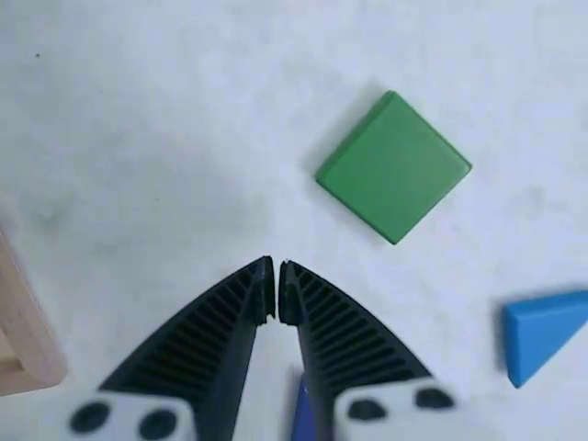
Can you tell how far pixel column 427, row 195 is from the camera?
[A] 29 cm [B] 60 cm [C] 14 cm
[C]
What's the camera depth reading for pixel column 107, row 284?
[A] 16 cm [B] 10 cm [C] 25 cm
[A]
What's the length of the vector from pixel column 427, row 195 to pixel column 135, row 186?
[A] 10 cm [B] 3 cm [C] 5 cm [D] 2 cm
[A]
If I'm looking through this camera, how far away is pixel column 108, row 167?
[A] 14 cm [B] 20 cm
[A]
Pixel column 223, row 355 or pixel column 284, row 177: which one is farther away from the camera?
[A] pixel column 284, row 177 [B] pixel column 223, row 355
[A]
Estimate the camera's range to pixel column 203, row 27.
[A] 7 cm [B] 3 cm [C] 13 cm
[C]
How much distance separates the camera from pixel column 135, row 186?
[A] 15 cm [B] 9 cm [C] 4 cm [D] 6 cm
[A]
Pixel column 223, row 355 is how far from pixel column 107, row 284?
[A] 5 cm [B] 8 cm [C] 15 cm
[B]
